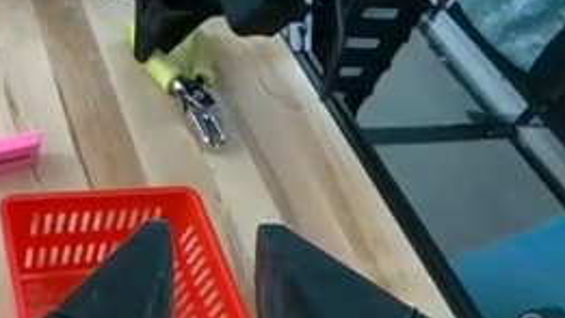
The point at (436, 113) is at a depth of 237 centimetres.
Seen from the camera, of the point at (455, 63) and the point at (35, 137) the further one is the point at (455, 63).
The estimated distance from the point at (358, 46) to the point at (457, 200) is 134 centimetres.
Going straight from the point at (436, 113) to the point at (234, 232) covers 198 centimetres.
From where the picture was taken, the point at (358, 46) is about 84 centimetres away.
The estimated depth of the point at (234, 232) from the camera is 47 centimetres.
